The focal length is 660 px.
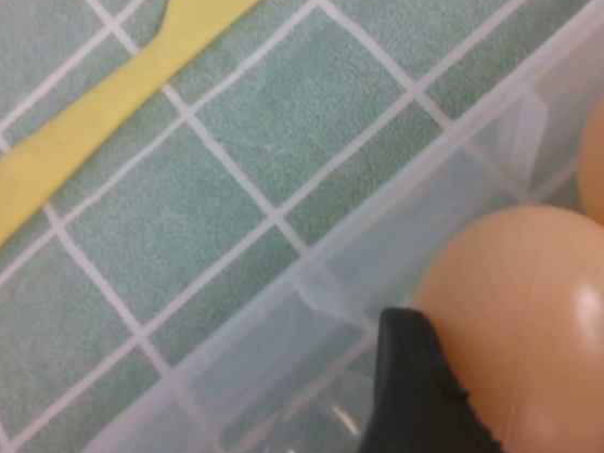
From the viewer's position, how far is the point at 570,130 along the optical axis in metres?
0.149

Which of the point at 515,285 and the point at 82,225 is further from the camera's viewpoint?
the point at 82,225

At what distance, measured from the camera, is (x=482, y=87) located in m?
0.155

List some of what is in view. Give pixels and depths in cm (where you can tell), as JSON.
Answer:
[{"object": "yellow utensil", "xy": [107, 106], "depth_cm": 17.7}, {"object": "egg", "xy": [536, 323], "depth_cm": 10.2}, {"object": "box wall", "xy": [303, 290]}]

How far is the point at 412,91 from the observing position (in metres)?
0.160

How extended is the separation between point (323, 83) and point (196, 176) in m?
0.040

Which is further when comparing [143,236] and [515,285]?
[143,236]

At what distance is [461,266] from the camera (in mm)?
112

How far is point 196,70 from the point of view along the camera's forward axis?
17.6cm

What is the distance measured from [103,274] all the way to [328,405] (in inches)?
2.67

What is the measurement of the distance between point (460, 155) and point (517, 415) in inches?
2.77

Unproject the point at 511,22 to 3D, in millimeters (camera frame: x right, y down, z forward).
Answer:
(49, -48, 156)

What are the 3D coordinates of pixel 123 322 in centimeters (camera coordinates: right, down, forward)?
(-4.6, 2.5, 17.0)

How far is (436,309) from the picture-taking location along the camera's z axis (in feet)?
0.367

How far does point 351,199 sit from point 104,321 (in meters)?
0.072

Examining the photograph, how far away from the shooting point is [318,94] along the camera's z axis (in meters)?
0.166

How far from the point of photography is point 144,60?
0.176 m

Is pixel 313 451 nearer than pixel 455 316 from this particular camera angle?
No
